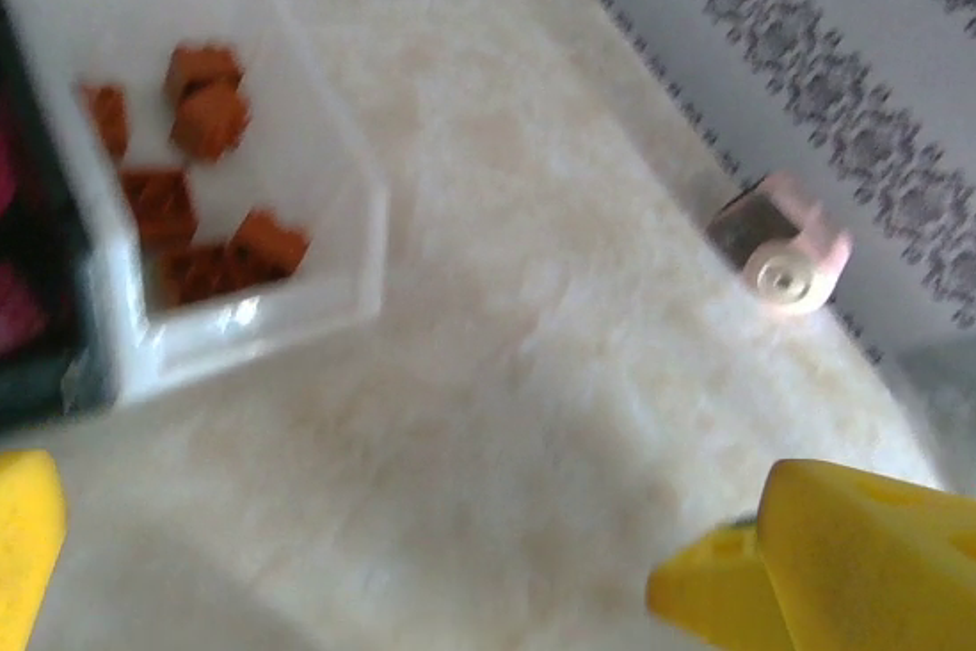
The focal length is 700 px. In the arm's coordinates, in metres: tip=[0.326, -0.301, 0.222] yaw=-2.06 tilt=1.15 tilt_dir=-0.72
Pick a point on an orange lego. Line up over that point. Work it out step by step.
Orange lego: pixel (157, 194)
Where the gripper would land: (137, 646)
Offset right in the image: about -0.035 m (measured in the arm's xy plane; from this camera angle, the point appears right of the landing spot)
Offset up in the image: about 0.173 m
Image right, in the arm's axes = (cos(yaw), sin(yaw)) = (cos(-2.06), sin(-2.06)) = (-0.470, -0.883)
Image up, in the arm's axes = (-sin(yaw), cos(yaw)) = (0.883, -0.470)
Move = offset right * image right + offset up * image up = -0.035 * (-0.470, -0.883) + 0.173 * (0.883, -0.470) = (0.169, -0.050) m
New position = tip + move = (0.326, -0.301) + (0.169, -0.050) = (0.495, -0.351) m
Length of the move = sqrt(0.169^2 + (-0.050)^2) = 0.176 m
Lined up before the move (within 0.02 m)? 0.176 >= 0.02, so no
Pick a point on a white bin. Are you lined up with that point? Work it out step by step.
White bin: pixel (98, 16)
Where the gripper would land: (137, 646)
Offset right in the image: about -0.082 m
Offset up in the image: about 0.239 m
Image right, in the arm's axes = (cos(yaw), sin(yaw)) = (cos(-2.06), sin(-2.06)) = (-0.470, -0.883)
Image up, in the arm's axes = (-sin(yaw), cos(yaw)) = (0.883, -0.470)
Move = offset right * image right + offset up * image up = -0.082 * (-0.470, -0.883) + 0.239 * (0.883, -0.470) = (0.250, -0.040) m
New position = tip + move = (0.326, -0.301) + (0.250, -0.040) = (0.576, -0.341) m
Length of the move = sqrt(0.250^2 + (-0.040)^2) = 0.253 m
Lined up (within 0.02 m)? 0.253 >= 0.02, so no
